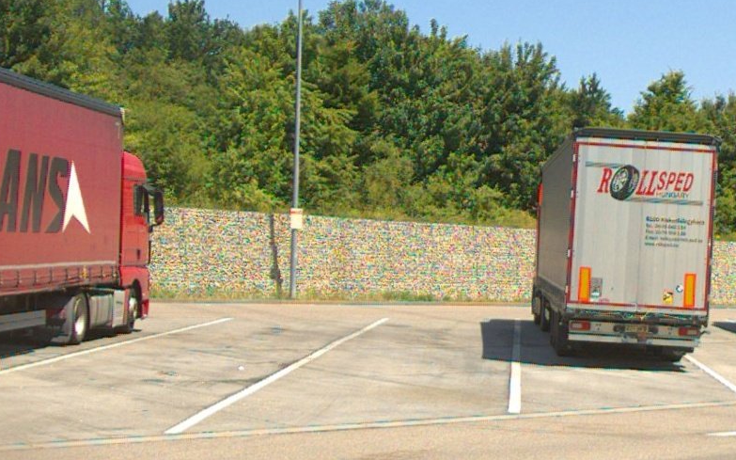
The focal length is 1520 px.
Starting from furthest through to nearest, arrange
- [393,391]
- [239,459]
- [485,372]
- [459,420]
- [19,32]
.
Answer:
[19,32]
[485,372]
[393,391]
[459,420]
[239,459]

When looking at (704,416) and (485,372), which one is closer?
(704,416)

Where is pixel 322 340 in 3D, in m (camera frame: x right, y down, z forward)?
(-0.90, 2.09, 30.43)

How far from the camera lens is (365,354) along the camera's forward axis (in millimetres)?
27267

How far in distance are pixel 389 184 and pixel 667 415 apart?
37.3 meters

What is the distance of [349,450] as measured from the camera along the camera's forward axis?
14110 millimetres

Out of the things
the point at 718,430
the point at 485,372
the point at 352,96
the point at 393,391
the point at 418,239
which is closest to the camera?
the point at 718,430

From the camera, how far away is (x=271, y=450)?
14.2m

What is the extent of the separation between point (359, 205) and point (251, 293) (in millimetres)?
7178

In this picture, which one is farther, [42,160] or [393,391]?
[42,160]

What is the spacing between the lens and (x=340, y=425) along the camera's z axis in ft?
55.2

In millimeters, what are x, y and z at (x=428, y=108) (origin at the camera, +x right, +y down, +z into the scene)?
(2284, -4363, 57707)

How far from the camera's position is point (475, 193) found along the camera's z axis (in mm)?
58603

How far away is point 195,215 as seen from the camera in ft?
155

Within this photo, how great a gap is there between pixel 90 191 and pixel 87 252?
1010mm

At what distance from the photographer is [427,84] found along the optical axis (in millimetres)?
57799

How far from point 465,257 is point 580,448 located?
3993 centimetres

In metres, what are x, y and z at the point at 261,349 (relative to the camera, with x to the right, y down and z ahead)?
(-1.87, 2.03, 27.38)

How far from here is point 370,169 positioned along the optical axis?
5574 cm

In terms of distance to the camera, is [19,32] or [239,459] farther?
[19,32]

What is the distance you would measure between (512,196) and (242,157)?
11851 millimetres

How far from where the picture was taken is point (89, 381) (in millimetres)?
20832

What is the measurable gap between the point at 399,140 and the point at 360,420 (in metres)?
39.7
